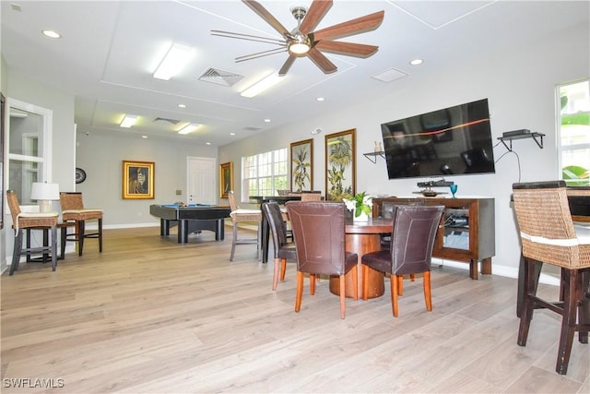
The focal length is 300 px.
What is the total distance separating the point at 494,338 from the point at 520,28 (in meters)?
3.06

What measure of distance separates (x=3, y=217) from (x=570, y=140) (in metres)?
6.69

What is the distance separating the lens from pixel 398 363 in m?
1.73

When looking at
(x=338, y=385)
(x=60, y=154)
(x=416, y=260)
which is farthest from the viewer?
(x=60, y=154)

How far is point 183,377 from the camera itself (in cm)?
158

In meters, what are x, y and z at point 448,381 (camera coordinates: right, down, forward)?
(0.78, 0.94, 1.55)

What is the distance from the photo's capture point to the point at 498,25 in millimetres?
3082

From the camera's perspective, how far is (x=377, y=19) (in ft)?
7.77

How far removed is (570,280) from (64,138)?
6.37 m

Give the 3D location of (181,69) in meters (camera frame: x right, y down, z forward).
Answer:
(-1.56, -1.74, 4.16)

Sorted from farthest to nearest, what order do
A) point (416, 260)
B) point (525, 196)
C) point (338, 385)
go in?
point (416, 260), point (525, 196), point (338, 385)

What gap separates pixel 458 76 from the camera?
4082 mm

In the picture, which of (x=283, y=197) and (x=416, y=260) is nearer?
(x=416, y=260)

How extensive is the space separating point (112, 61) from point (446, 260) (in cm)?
516

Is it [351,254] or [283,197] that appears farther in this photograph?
[283,197]

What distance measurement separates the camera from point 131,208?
30.6 feet

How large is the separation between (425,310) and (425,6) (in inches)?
105

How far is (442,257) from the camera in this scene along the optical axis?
3861 millimetres

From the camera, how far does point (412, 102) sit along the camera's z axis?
4656 millimetres

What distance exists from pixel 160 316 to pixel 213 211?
3.84m

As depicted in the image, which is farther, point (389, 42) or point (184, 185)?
point (184, 185)

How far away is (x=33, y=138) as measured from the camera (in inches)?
182

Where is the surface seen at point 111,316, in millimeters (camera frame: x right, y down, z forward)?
(-1428, 931, 2365)
